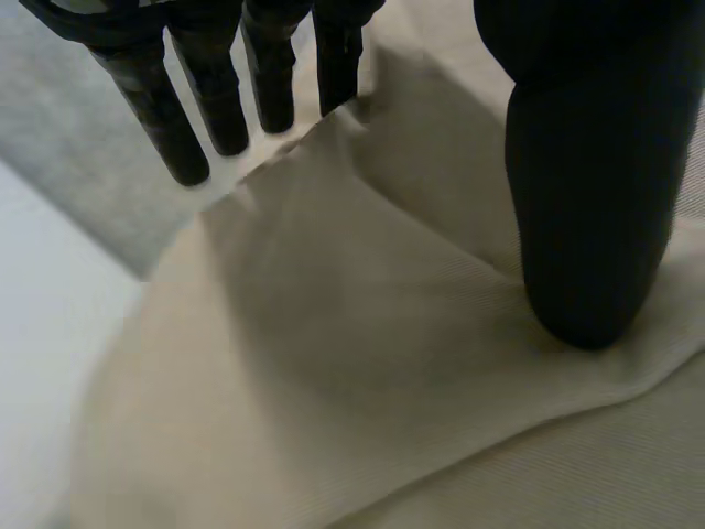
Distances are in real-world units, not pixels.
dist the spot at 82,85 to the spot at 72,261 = 0.180m
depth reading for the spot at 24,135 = 0.433m
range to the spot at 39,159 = 0.440m
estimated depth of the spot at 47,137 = 0.438m
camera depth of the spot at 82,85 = 0.436m
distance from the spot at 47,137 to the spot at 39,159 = 0.024m
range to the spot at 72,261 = 0.428m
